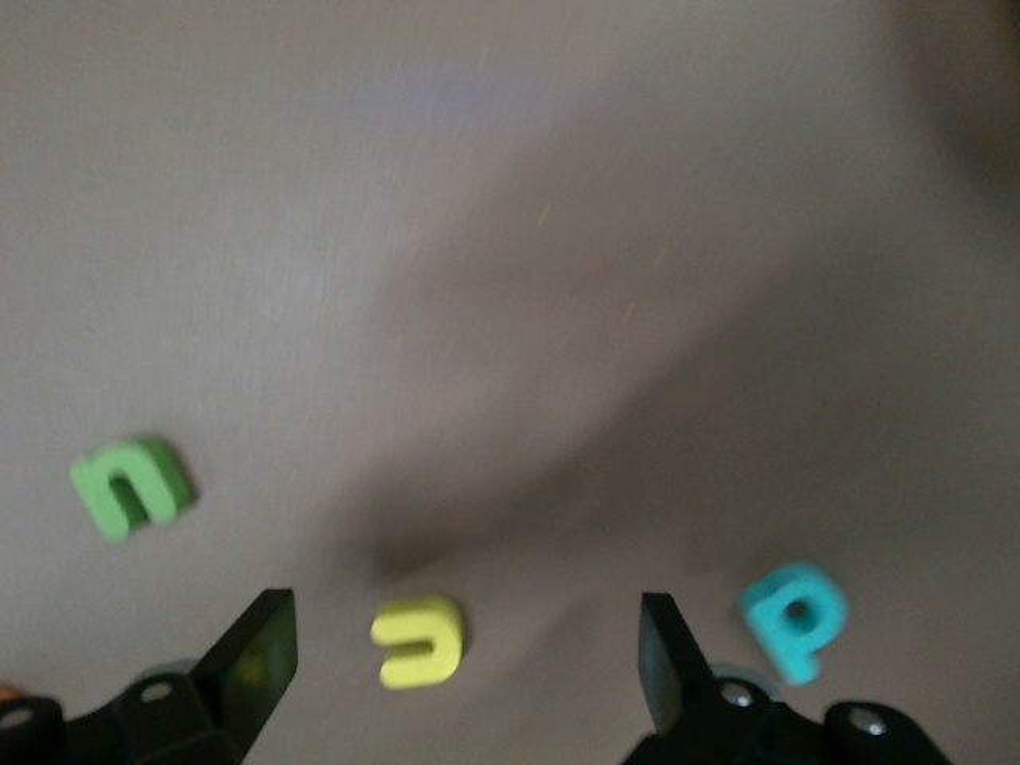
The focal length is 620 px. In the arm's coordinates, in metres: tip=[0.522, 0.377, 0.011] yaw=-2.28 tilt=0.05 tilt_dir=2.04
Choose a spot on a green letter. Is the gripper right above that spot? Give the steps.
Green letter: pixel (131, 486)
Going straight down, the gripper lands at: (477, 578)
Error right in the picture ~ -0.096 m
Error up in the picture ~ 0.031 m
Picture right, in the arm's axes = (cos(yaw), sin(yaw)) = (cos(-2.28), sin(-2.28)) = (-0.651, -0.759)
Picture up, in the arm's axes = (-sin(yaw), cos(yaw)) = (0.759, -0.651)
Move = error right * picture right + error up * picture up = -0.096 * (-0.651, -0.759) + 0.031 * (0.759, -0.651) = (0.086, 0.053) m
Target = tip + move = (0.522, 0.377) + (0.086, 0.053) = (0.608, 0.430) m
Distance to move = sqrt(0.086**2 + 0.053**2) = 0.101 m
Lined up (within 0.02 m)? 0.101 >= 0.02, so no
